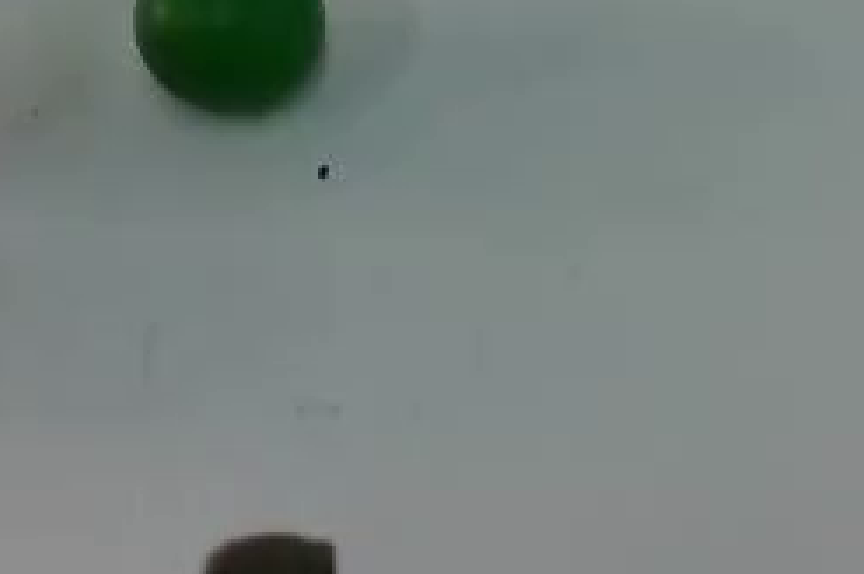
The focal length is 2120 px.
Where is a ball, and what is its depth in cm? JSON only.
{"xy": [232, 22], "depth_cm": 48.3}
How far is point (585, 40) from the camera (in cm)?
51.5
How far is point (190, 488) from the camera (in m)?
0.440
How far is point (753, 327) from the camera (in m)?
0.458
